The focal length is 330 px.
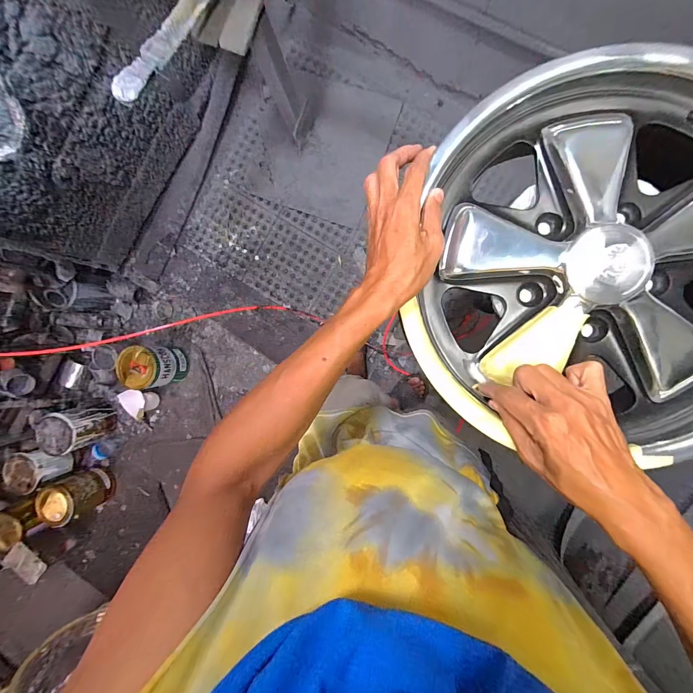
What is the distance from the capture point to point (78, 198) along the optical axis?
1.038 metres

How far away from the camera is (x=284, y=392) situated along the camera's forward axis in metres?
0.313

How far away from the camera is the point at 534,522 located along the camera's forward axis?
3.583ft

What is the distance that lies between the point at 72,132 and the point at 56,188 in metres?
0.161

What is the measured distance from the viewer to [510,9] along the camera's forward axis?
34.52 inches

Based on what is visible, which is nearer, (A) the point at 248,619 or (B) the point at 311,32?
(A) the point at 248,619

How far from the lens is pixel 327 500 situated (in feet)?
0.999

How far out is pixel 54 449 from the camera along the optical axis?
4.131 feet

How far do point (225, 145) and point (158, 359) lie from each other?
0.867 meters

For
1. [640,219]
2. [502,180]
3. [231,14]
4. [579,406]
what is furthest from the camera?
[231,14]

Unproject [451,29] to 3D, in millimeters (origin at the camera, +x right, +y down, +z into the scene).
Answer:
(313, -944, 996)

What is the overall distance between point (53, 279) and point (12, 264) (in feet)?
0.444

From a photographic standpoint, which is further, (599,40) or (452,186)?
(599,40)

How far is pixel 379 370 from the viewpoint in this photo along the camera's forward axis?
131.4 cm

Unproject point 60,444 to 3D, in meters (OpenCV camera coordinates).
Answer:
(-1.088, 0.371, 1.272)

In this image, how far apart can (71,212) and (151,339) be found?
498 mm

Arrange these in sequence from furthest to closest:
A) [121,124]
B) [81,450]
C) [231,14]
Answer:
[81,450], [121,124], [231,14]

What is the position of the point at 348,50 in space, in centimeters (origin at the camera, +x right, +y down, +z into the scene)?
(0.7, -108.4, 122.6)

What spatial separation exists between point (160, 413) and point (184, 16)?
4.242 ft

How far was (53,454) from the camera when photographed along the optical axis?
126.4 cm

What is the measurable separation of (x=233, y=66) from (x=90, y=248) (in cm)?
83.5

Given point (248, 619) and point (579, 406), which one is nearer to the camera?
point (248, 619)

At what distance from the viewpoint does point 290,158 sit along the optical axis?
1.243 meters
